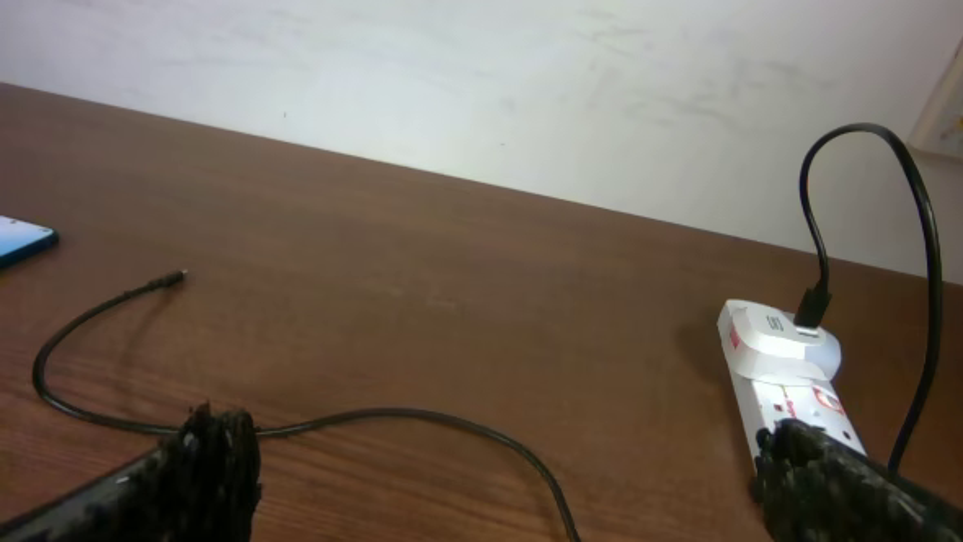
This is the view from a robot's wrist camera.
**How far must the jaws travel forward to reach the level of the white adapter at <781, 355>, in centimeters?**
Approx. 21.0cm.

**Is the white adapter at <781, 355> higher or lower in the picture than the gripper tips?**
Higher.

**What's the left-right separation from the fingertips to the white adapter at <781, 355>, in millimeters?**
169mm right.

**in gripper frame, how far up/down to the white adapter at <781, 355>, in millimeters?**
134mm down.

